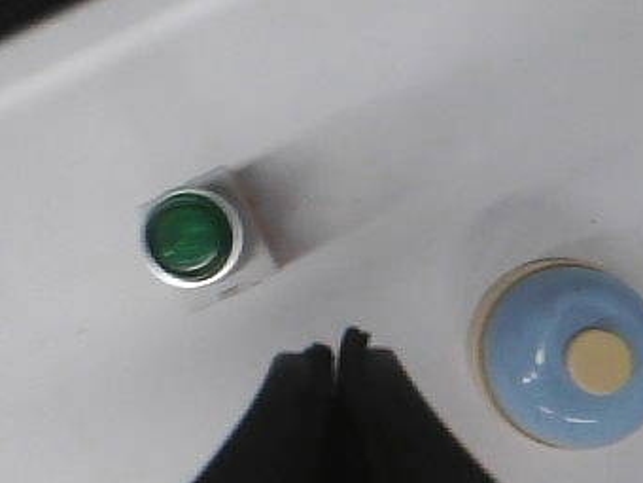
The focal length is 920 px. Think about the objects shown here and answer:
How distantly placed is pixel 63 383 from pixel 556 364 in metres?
0.162

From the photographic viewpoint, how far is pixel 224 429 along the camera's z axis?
1.042ft

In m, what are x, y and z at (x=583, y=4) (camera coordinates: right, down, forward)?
(0.092, -0.083, 0.321)

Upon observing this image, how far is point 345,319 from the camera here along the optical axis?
0.319 metres

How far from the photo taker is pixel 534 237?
31.9cm

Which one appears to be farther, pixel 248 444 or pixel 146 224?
pixel 146 224

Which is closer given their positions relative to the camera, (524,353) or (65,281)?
(524,353)

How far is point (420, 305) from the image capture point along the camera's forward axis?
0.320 m

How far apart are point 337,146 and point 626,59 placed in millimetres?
106

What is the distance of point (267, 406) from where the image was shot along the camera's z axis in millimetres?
104

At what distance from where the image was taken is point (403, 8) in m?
0.322

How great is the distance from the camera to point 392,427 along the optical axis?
0.317ft

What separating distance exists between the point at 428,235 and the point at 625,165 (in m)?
0.072

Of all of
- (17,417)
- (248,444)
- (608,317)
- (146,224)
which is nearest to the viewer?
(248,444)

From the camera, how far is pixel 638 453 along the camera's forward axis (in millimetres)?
316

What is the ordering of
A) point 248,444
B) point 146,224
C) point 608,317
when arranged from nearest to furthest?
point 248,444
point 146,224
point 608,317

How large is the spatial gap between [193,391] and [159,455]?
0.94 inches

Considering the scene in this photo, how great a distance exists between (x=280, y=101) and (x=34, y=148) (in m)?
0.086

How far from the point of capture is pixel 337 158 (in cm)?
32.0

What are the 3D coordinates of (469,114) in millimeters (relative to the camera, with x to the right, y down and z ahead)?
(52, -44, 321)

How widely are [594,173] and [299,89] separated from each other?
106mm

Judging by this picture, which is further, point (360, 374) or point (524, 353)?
point (524, 353)

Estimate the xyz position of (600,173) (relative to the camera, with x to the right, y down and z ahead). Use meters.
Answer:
(0.097, -0.024, 0.320)
